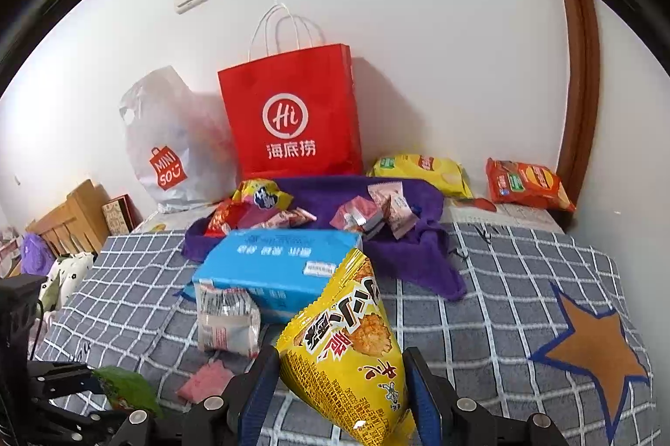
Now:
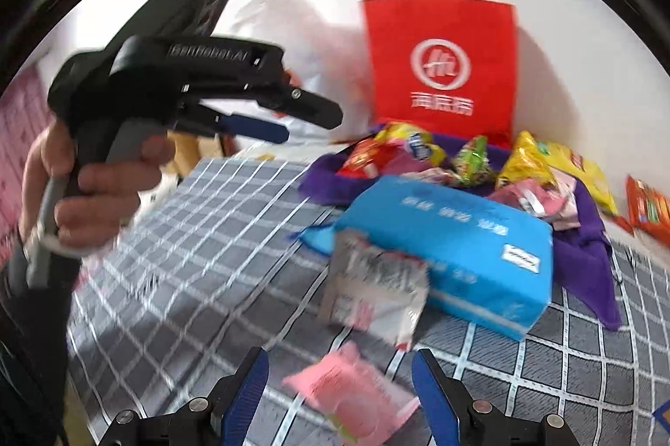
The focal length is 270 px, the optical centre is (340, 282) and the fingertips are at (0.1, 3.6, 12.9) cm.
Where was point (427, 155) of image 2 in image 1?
[273, 202]
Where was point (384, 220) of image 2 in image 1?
[223, 268]
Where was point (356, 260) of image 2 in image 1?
[209, 301]
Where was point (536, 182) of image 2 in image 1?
[365, 197]
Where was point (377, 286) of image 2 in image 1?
[225, 316]
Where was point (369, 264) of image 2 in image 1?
[217, 302]
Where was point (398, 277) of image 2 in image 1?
[238, 306]
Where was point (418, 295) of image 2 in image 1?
[254, 315]
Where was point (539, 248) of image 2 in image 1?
[339, 256]
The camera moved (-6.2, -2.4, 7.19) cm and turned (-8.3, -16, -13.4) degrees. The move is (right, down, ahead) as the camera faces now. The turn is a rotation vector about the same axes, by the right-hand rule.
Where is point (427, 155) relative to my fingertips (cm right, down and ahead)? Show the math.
Match in image 1: (273, 202)
Lens distortion: too large to triangulate
Depth ≈ 27.8 cm
Right of the camera ≈ 10.1 cm
Down from the camera ≈ -15.0 cm
From the fingertips = (right, down, depth) − fingertips = (10.1, -15.0, 27.8) − (0.1, 3.6, 12.9) = (10.0, -18.6, 14.9) cm
Between the fingers? no
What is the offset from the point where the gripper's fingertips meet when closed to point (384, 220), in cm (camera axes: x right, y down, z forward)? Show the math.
Match in image 1: (223, 268)
Lens distortion: too large to triangulate
Depth ≈ 17.9 cm
Right of the camera ≈ 3.0 cm
Down from the camera ≈ -4.3 cm
From the fingertips = (right, down, depth) − fingertips = (3.0, -4.3, 17.9) − (0.1, 3.6, 12.9) = (2.9, -7.9, 5.0) cm
Between the fingers? no
